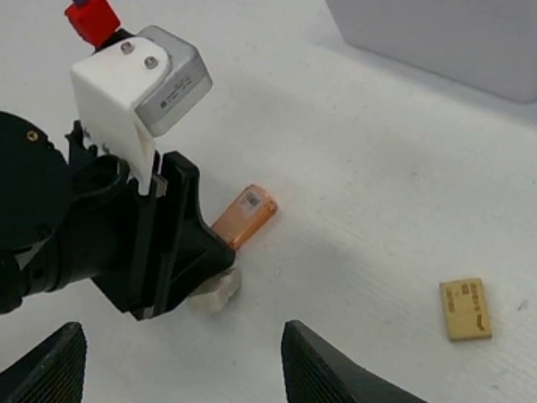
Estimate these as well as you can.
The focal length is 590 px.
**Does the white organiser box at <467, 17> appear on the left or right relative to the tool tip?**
right

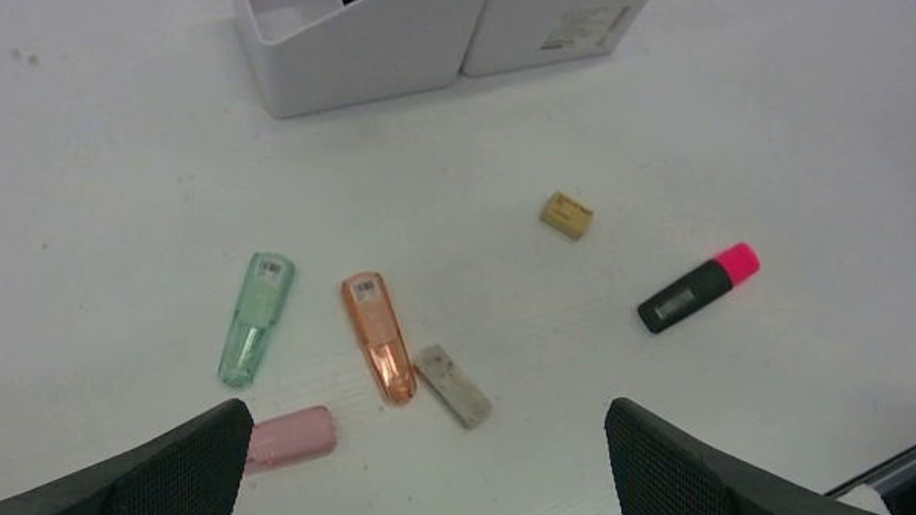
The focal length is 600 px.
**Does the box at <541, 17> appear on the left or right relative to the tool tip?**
right

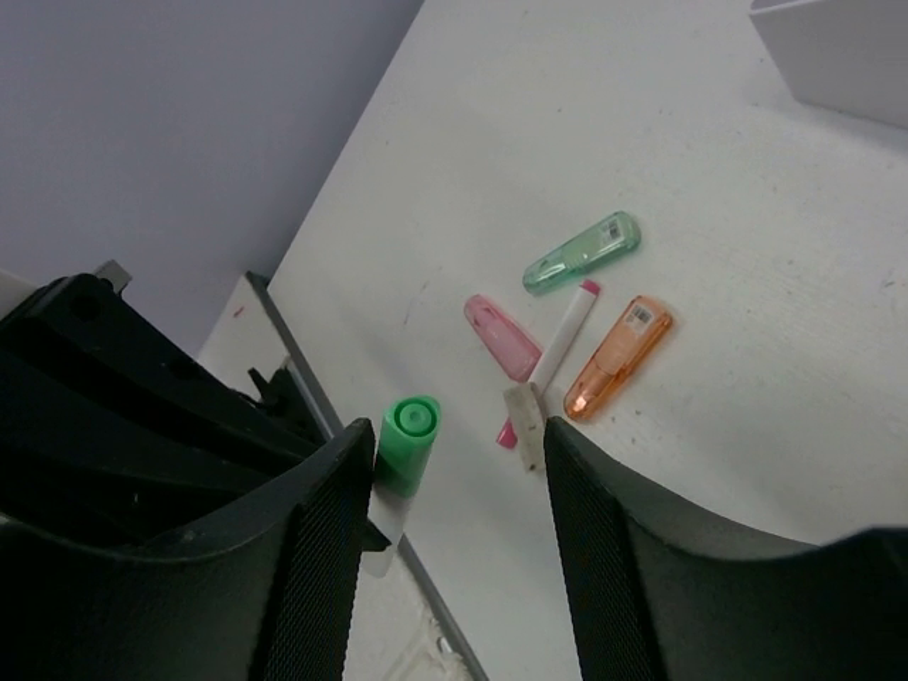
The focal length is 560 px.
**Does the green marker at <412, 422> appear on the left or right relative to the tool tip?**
left

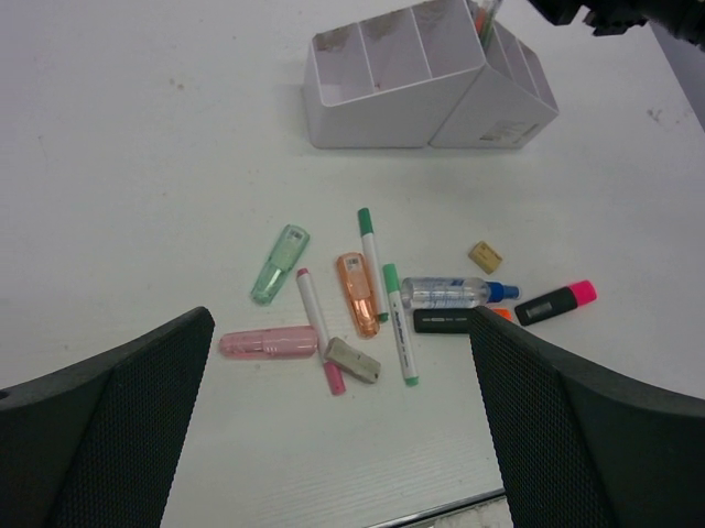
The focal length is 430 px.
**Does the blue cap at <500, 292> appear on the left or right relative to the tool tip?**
right

